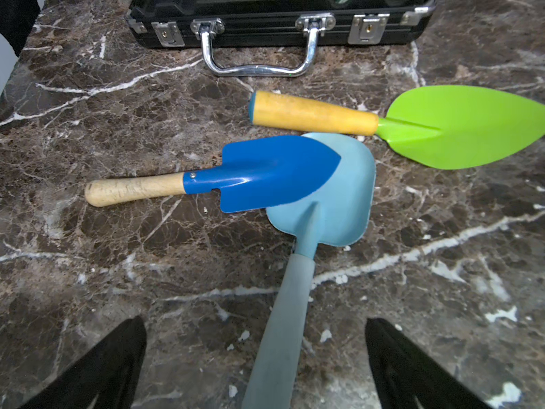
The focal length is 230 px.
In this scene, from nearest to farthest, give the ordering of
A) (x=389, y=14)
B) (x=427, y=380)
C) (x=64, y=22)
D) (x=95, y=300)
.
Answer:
(x=427, y=380), (x=95, y=300), (x=389, y=14), (x=64, y=22)

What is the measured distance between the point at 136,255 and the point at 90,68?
23.4 centimetres

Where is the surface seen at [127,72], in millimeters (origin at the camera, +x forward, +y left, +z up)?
(248, 168, 143)

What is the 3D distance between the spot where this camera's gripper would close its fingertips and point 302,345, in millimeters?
76

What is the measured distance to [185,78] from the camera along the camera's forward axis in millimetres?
237

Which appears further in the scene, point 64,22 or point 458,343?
point 64,22

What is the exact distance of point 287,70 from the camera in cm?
21.8

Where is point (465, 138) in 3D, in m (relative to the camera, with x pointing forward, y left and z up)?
(0.188, -0.147, 0.048)

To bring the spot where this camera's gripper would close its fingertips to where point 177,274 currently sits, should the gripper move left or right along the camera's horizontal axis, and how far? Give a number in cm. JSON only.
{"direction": "left", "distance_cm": 6.6}

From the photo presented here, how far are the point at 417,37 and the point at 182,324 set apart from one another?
30.3cm

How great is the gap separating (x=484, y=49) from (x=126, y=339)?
0.330m

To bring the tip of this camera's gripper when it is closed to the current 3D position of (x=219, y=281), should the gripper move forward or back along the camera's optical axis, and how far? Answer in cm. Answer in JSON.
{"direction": "forward", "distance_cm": 7.4}

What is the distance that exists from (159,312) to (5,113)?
306 mm

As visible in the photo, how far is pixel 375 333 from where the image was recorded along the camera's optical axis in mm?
93

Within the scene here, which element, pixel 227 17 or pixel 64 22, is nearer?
pixel 227 17

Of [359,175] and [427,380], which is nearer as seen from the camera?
[427,380]

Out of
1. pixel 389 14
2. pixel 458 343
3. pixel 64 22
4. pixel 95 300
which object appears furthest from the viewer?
pixel 64 22

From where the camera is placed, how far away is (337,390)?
0.482 feet

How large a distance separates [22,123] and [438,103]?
16.75 inches

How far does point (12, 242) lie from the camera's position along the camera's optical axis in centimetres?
19.3

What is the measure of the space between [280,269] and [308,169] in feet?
0.238

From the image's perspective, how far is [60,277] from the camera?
0.180 metres

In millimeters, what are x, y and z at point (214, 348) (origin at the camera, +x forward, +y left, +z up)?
(157, 41, -92)

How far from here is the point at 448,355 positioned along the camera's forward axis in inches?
5.89

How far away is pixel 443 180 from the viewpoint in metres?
0.184

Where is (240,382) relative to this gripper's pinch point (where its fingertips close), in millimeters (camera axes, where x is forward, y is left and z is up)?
(54, 13, -60)

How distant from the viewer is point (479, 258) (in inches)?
6.52
